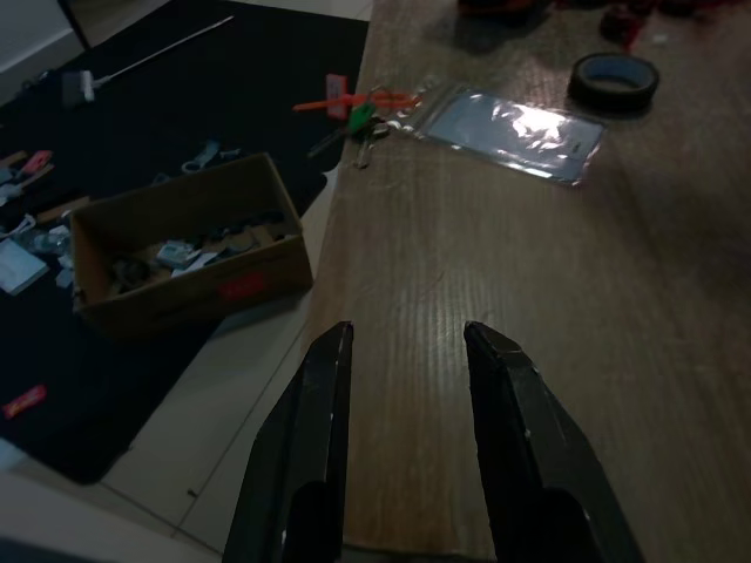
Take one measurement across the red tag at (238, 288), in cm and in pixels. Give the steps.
Real size: about 9.1 cm
Opposite edges: (222, 295), (264, 279)
Size in pixels = sqrt((264 - 222)^2 + (295 - 279)^2) = 45 px
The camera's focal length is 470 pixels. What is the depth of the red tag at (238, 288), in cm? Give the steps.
Depth = focal length * real size / size in pixels = 470 * 9.1 / 45 = 95.0 cm
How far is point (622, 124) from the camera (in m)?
0.26
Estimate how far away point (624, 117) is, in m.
0.27
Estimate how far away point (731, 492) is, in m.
0.15
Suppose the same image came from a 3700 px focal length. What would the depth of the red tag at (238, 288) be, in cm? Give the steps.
Depth = focal length * real size / size in pixels = 3700 * 9.1 / 45 = 748.2 cm
